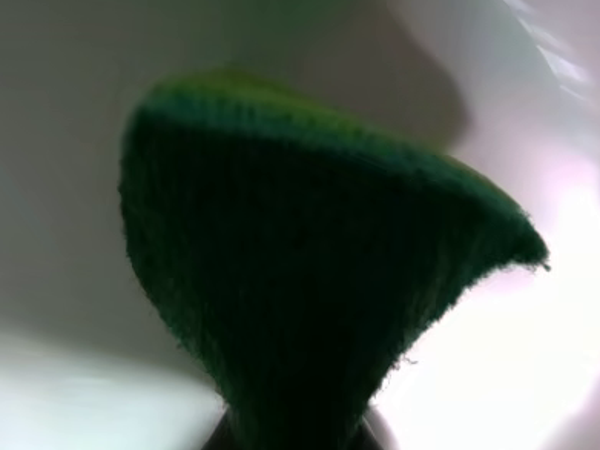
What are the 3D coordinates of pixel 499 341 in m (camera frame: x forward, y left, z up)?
(0.108, -0.043, -0.025)

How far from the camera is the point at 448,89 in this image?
0.091 meters

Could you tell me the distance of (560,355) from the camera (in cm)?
11.5

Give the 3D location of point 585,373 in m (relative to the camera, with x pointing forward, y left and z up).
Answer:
(0.121, -0.070, -0.036)

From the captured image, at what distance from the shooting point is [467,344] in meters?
0.107

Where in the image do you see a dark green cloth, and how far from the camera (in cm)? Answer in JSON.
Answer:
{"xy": [304, 280], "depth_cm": 7.3}

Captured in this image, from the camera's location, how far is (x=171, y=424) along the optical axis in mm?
101

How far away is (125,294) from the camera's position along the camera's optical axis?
0.290 ft

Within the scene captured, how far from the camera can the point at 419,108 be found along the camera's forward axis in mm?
92

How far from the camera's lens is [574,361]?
11.8 cm

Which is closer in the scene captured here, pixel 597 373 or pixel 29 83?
pixel 29 83

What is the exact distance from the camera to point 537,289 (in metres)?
0.105

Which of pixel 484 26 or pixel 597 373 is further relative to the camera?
pixel 597 373

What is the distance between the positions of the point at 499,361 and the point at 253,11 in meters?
0.088

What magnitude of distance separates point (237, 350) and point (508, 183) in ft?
0.203

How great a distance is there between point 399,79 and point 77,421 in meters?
0.090

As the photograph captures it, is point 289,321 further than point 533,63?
No

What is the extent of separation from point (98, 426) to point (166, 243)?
4.7cm
